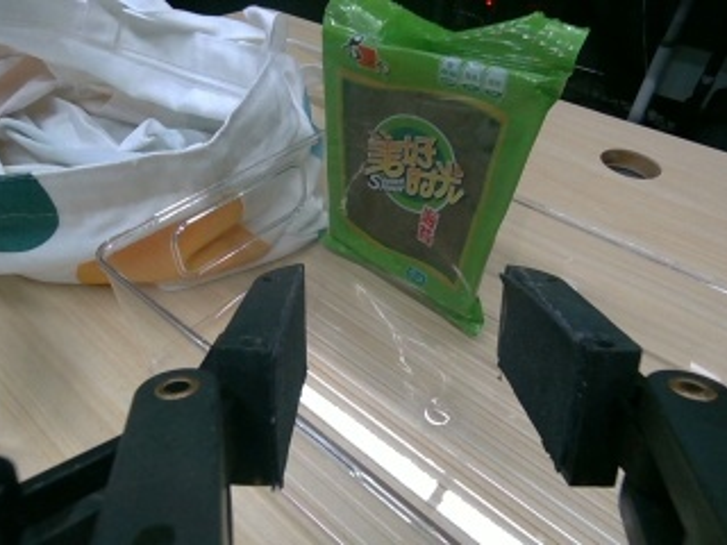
(1) How far away does the point at [241, 412] sit from the point where this was shot? (in cm)
Solution: 7.3 cm
(2) Looking at this photo, is the point at [98, 459] or the point at [639, 169] farther from where the picture was taken?
Solution: The point at [639, 169]
(3) Tell which is farther away: the point at [725, 405] or the point at [421, 37].
Solution: The point at [421, 37]
(4) How far off is the point at [630, 369] from whoever took this picture? (in cm)
Solution: 7.1 cm
(5) The point at [71, 434] closer than 9 cm to the lens?
Solution: No
